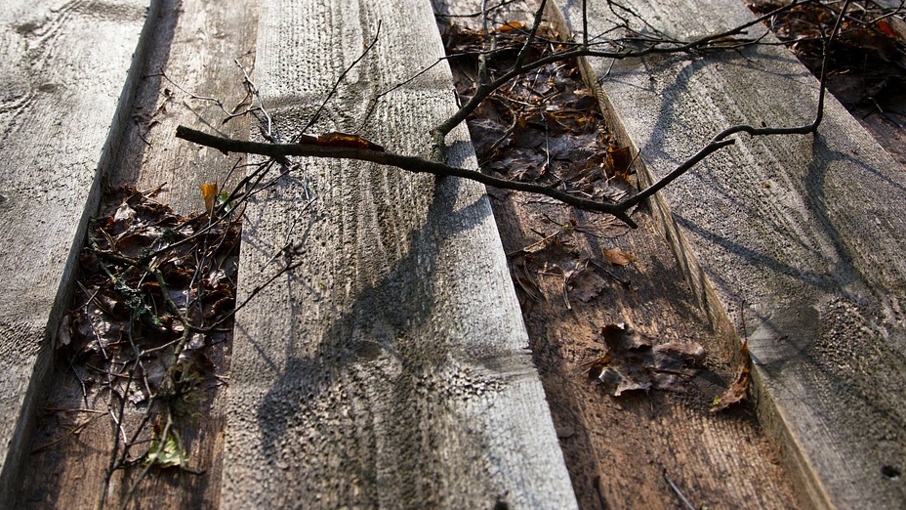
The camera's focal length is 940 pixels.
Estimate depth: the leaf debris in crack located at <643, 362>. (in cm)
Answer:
I'd say 39.8 cm.
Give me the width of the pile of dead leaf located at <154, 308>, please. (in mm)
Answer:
About 68 mm across.
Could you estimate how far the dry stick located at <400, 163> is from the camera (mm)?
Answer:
It's roughly 435 mm from the lens.
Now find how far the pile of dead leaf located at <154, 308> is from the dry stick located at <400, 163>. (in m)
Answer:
Straight line: 0.129 m.
